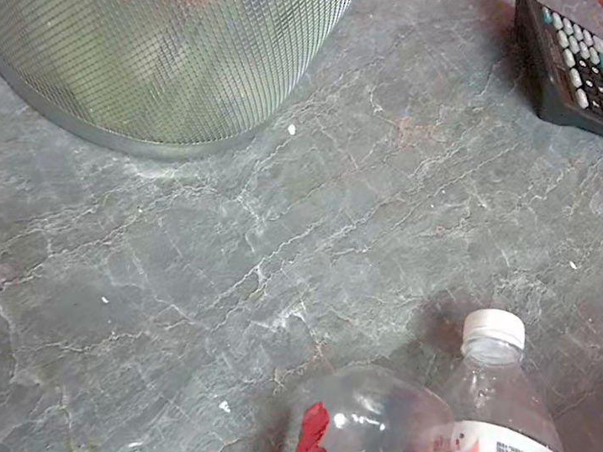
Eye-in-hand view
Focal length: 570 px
Pixel x=573, y=423 sits three hundred seventy-seven millimetres from the camera.
Pixel x=39, y=257 sits two hundred seventy-nine millimetres from the camera.
Pixel x=367, y=228 sits three hundred seventy-eight millimetres from the camera.
Pixel x=322, y=276 sits three hundred forty-seven millimetres from the camera.
Pixel x=576, y=62 sits five hundred twenty-nine millimetres from the camera.
